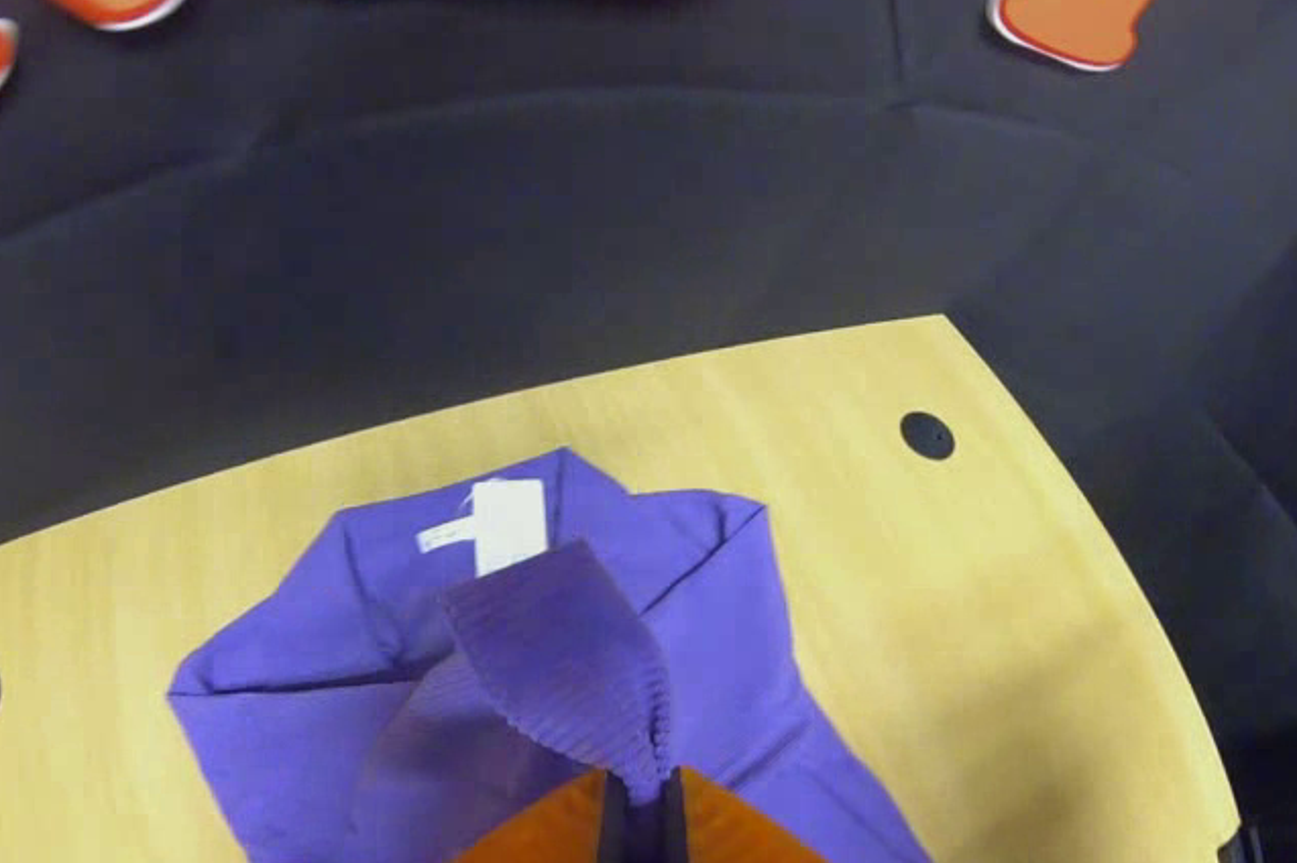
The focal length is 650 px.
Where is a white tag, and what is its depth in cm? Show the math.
Location: (505, 501)
Endpoints: (423, 551), (545, 504)
Size in pixels = sqrt((545 - 423)^2 + (551 - 504)^2) = 131 px
True size ≈ 9.8 cm
Distance from the camera = focal length * true size / size in pixels = 650 * 9.8 / 131 = 48.6 cm
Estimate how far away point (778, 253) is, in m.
0.437
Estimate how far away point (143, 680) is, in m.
0.382
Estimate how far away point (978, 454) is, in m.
0.538
